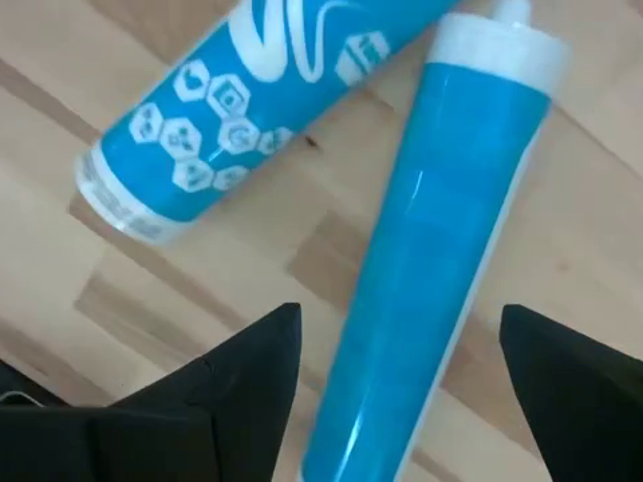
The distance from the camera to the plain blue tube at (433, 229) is 6 in.
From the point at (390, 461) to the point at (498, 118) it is 6 in.
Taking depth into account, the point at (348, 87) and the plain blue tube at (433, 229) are 2 in apart.
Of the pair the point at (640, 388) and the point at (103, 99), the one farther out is the point at (103, 99).
